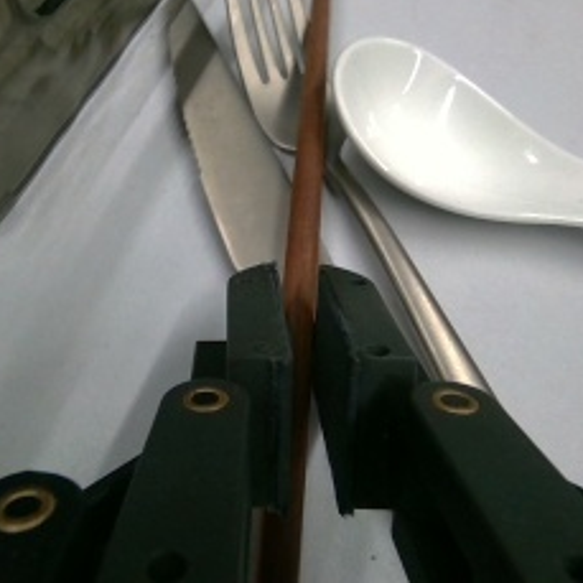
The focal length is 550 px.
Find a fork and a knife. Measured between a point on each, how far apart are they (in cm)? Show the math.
Fork: pixel (268, 29), depth ≈ 16.4 cm
Knife: pixel (245, 182), depth ≈ 13.2 cm
Gap across the image ≈ 5.2 cm
Depth gap = 16.4 − 13.2 = 3.2 cm
Total distance = √(gap across the image² + depth gap²) = √(5.2² + 3.2²) = 6.1 cm
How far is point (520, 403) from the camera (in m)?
0.12
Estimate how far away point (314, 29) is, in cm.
16.1
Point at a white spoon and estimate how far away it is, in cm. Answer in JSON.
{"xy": [444, 143], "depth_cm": 13.0}
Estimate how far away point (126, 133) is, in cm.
14.2
